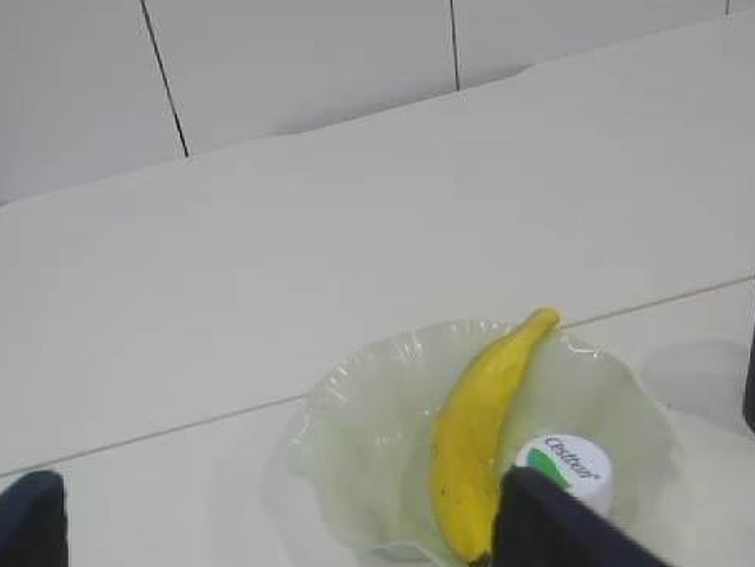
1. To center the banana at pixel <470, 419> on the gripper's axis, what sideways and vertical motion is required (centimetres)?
right by 12.4, down by 16.1
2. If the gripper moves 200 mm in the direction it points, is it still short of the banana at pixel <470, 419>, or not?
Yes
